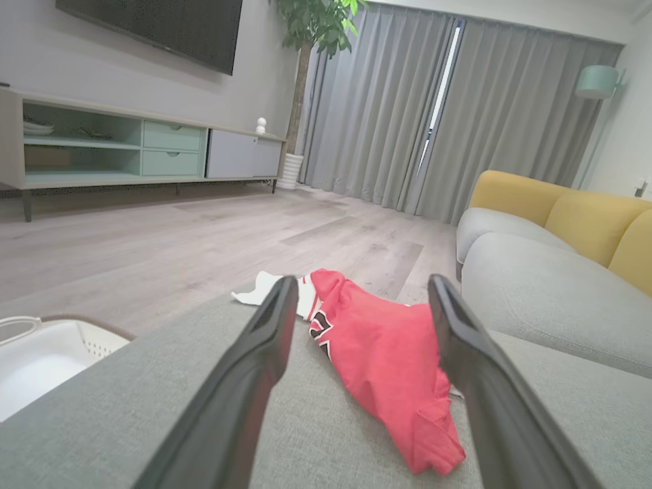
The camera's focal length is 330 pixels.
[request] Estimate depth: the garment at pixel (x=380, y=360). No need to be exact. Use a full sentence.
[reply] The distance from the camera to the garment at pixel (x=380, y=360) is 0.3m.
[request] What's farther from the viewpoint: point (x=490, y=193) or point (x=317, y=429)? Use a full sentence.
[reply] Of the pair point (x=490, y=193) and point (x=317, y=429), the one farther out is point (x=490, y=193).
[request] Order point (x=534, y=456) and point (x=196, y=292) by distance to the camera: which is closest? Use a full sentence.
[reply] Of point (x=534, y=456) and point (x=196, y=292), the lower depth value goes to point (x=534, y=456).
